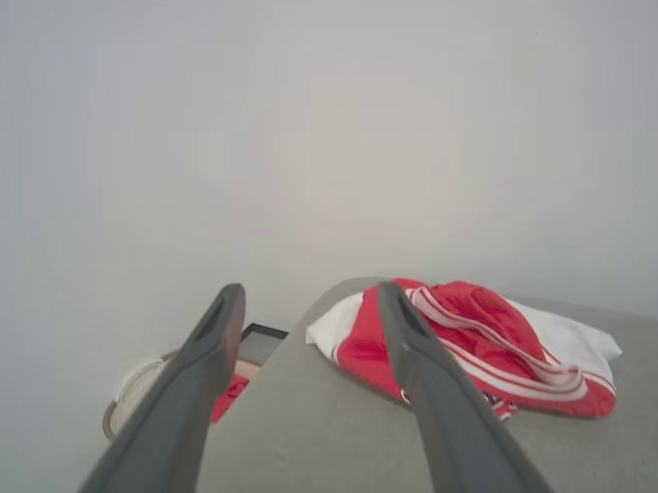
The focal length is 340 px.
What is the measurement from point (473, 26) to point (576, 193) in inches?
11.96

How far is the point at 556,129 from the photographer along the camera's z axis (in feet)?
1.670

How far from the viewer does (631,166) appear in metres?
0.493

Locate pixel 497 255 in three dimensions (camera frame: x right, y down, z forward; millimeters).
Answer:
(303, 17, 618)

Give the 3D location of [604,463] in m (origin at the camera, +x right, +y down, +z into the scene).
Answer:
(0.216, 0.171, 0.264)

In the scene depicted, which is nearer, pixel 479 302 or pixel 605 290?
pixel 479 302

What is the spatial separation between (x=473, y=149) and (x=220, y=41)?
49.6cm

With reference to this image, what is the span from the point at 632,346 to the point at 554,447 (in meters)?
0.189

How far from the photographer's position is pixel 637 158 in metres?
0.486

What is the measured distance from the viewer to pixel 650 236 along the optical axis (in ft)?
1.707

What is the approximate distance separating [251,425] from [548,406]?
0.269 meters

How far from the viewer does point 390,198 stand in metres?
0.644

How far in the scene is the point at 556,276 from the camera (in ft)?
1.953

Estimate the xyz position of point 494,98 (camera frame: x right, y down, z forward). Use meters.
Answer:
(0.256, -0.230, 0.520)

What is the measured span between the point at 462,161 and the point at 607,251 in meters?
0.273

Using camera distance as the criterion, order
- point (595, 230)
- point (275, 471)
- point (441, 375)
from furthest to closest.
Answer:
point (595, 230)
point (275, 471)
point (441, 375)

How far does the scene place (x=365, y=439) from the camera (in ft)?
0.981

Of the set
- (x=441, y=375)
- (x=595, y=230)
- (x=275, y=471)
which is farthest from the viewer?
(x=595, y=230)

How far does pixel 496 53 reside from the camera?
0.494 m

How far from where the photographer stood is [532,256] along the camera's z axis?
0.597 metres

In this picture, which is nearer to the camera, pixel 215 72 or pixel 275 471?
pixel 275 471

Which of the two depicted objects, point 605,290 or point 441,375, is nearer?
point 441,375

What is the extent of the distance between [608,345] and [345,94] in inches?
20.18
